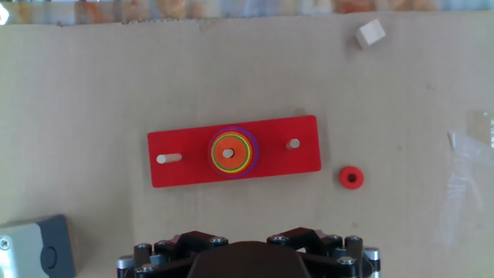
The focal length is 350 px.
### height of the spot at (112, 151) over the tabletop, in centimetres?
0.0 cm

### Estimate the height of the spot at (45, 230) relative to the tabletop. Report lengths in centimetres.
3.9 cm

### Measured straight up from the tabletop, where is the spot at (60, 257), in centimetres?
2.3 cm

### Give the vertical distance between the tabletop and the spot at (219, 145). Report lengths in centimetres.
5.5 cm

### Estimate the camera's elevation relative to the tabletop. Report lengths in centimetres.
38.1 cm

